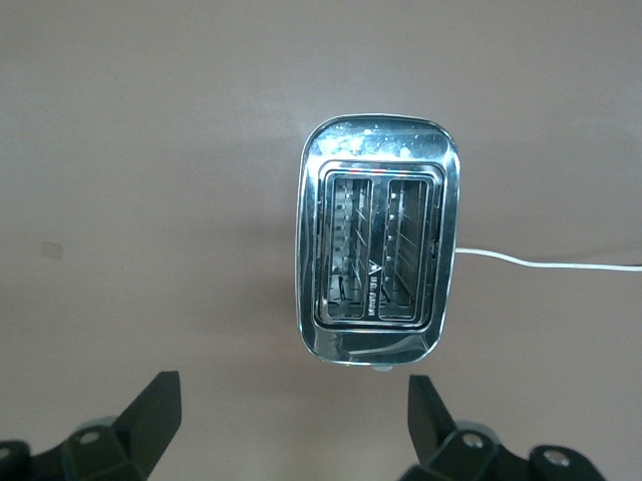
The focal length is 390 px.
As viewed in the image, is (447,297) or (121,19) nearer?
(447,297)

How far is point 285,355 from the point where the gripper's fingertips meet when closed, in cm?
44.9

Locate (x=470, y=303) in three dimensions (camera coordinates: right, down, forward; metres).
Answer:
(0.221, 0.092, 0.581)

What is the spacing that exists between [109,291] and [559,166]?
0.68 meters

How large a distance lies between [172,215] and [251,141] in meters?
0.15

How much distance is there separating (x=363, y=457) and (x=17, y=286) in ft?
1.96

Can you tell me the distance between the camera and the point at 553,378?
0.61 metres

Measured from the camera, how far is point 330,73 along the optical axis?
20.39 inches

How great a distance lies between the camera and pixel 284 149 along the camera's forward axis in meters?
0.54

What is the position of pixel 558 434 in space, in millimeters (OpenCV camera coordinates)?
(382, 313, 625)

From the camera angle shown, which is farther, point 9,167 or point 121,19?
point 9,167

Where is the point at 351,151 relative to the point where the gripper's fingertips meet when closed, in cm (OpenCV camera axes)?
(3.7, -14.3, 19.4)

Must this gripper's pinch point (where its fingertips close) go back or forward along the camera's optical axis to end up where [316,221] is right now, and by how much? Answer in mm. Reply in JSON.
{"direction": "forward", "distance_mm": 208}

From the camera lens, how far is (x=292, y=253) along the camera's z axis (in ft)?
1.85

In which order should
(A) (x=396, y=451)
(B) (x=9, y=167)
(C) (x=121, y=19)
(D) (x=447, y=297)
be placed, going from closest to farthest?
(D) (x=447, y=297) → (C) (x=121, y=19) → (B) (x=9, y=167) → (A) (x=396, y=451)

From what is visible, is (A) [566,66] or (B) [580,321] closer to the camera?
(A) [566,66]

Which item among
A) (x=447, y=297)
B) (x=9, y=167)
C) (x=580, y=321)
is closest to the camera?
(x=447, y=297)

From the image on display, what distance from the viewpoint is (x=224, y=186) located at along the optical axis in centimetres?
54.5

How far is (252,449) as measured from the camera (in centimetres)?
62.7

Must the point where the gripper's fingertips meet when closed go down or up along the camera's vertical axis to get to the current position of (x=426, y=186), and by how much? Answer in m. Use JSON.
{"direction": "up", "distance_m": 0.112}

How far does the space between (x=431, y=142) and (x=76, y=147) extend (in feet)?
1.57

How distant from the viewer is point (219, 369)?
0.60 m

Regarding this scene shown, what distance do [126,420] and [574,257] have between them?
625 mm

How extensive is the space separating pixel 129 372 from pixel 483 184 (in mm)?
600

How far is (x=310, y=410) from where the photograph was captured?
0.61m

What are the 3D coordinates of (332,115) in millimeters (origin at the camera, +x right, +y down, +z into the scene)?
(12, -172, 528)

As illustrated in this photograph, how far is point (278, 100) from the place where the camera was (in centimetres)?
52.4
